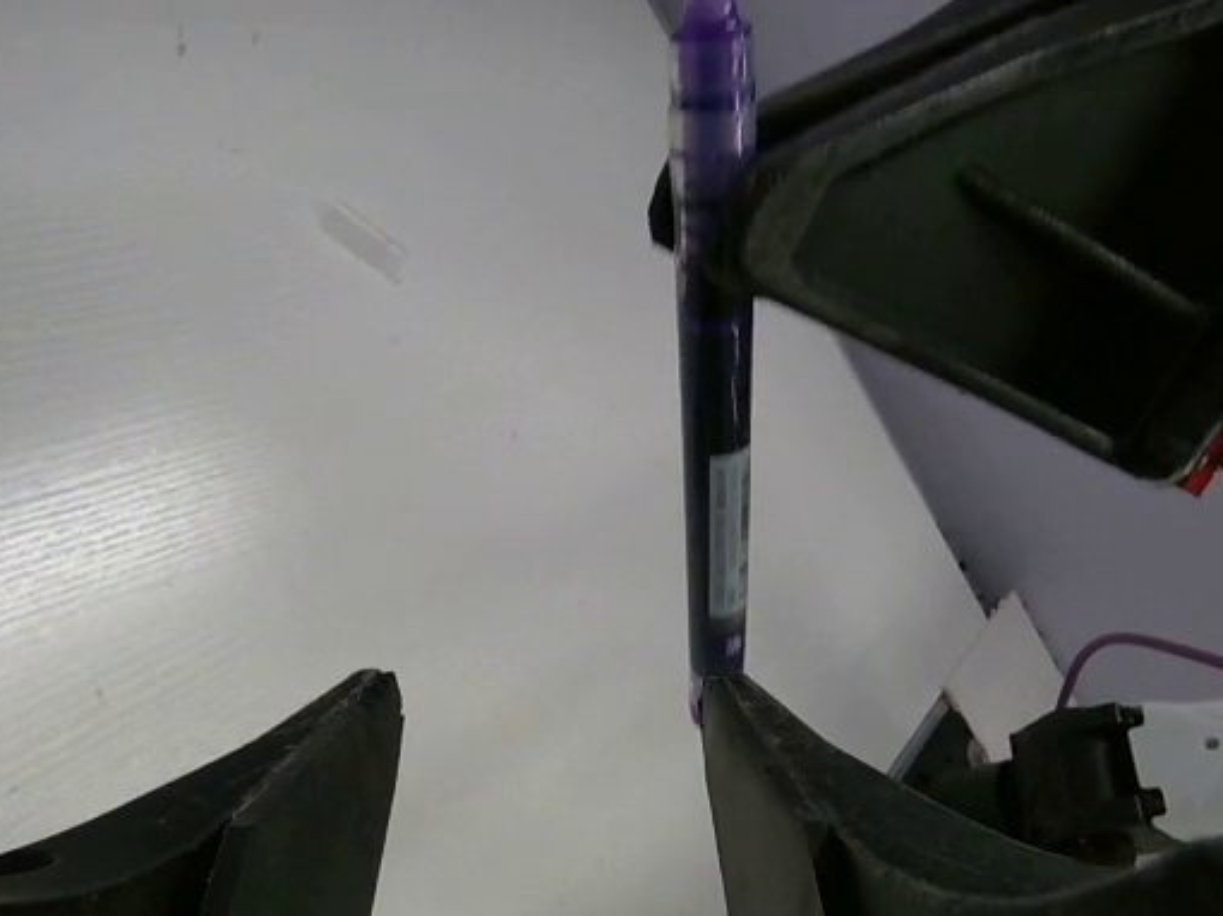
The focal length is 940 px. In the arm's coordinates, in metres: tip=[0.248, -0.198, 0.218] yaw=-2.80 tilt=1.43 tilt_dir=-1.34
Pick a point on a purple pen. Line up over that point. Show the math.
Purple pen: at (713, 41)
Where the gripper would land: (144, 886)
Error right in the picture ≈ -0.036 m, ignoring height (the point only appears right of the landing spot because of the viewpoint)
Error up in the picture ≈ 0.038 m
Picture right, in the arm's axes = (cos(yaw), sin(yaw)) = (cos(-2.80), sin(-2.80)) = (-0.942, -0.335)
Picture up, in the arm's axes = (-sin(yaw), cos(yaw)) = (0.335, -0.942)
Move = error right × picture right + error up × picture up = -0.036 × (-0.942, -0.335) + 0.038 × (0.335, -0.942) = (0.047, -0.024) m
Goal = tip + move = (0.248, -0.198) + (0.047, -0.024) = (0.295, -0.222) m
Length of the move = √(0.047² + (-0.024)²) = 0.053 m
Lined up before the move (within 0.02 m)? 0.053 ≥ 0.02, so no
